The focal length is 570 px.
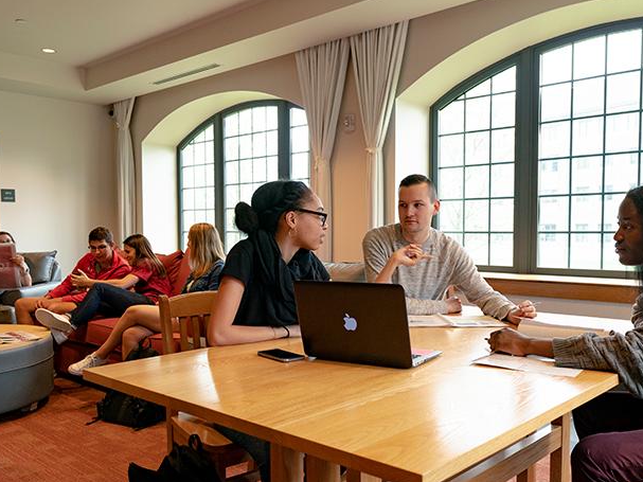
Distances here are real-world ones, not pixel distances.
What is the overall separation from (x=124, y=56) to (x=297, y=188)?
4.83 meters

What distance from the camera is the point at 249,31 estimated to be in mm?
4698

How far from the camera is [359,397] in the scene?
1.18 m

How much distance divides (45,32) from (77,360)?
305 cm

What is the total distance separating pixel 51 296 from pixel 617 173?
4314 millimetres

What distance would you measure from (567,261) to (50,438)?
3423mm

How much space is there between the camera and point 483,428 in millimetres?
972

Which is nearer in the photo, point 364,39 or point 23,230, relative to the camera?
point 364,39

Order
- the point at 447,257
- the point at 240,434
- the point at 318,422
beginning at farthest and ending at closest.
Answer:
the point at 447,257 → the point at 240,434 → the point at 318,422

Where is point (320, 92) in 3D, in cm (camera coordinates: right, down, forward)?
(-1, -125, 486)

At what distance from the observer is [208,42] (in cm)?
507

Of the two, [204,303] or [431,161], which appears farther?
[431,161]

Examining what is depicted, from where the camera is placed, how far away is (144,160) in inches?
273

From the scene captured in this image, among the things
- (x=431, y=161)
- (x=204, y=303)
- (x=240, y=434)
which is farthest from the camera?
(x=431, y=161)

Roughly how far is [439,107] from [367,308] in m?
3.68

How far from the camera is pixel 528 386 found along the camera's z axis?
124 centimetres

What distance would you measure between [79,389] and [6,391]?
0.80m

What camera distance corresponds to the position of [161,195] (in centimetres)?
715

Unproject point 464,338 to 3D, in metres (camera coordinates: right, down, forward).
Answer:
(0.46, 0.31, 1.82)

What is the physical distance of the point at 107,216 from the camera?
290 inches

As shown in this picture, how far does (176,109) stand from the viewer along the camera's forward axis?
637cm

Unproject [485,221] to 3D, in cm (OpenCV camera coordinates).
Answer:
(129, -15, 445)

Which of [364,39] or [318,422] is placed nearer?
[318,422]
